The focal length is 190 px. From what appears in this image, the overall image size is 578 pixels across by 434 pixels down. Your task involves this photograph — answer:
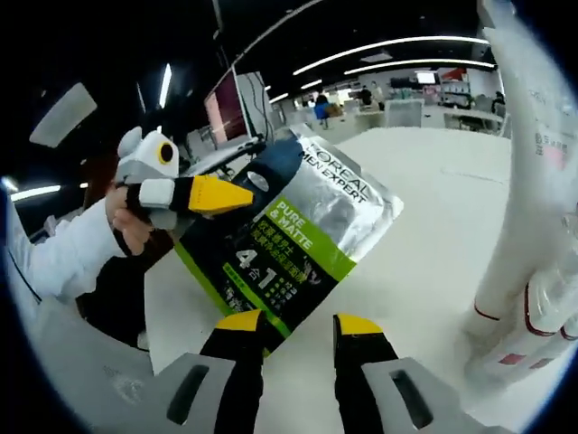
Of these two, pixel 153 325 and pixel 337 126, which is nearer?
pixel 153 325

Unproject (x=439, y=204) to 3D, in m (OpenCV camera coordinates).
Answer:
(0.204, -0.031, 0.227)

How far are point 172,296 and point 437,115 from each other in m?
2.464

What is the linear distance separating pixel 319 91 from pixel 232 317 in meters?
5.545

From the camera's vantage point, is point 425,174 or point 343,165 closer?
point 343,165

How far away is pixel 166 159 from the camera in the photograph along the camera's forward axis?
0.169 metres

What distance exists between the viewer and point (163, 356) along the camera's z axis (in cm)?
14.7

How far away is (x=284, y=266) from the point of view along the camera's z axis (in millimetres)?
127

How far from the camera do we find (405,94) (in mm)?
3388

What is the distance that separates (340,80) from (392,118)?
13.179 ft

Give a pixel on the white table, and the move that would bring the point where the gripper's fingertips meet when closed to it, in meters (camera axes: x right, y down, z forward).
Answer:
[424, 271], offset (0.109, -0.011, 0.025)

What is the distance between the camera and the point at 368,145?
0.597 m

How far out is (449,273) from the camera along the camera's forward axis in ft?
0.454

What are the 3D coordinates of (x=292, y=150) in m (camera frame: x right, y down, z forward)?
(-0.007, -0.061, 0.147)

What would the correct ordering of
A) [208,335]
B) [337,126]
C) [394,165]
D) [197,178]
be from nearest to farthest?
[197,178], [208,335], [394,165], [337,126]

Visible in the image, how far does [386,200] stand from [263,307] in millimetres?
117

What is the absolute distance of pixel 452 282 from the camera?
0.421 feet

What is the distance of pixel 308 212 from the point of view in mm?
133
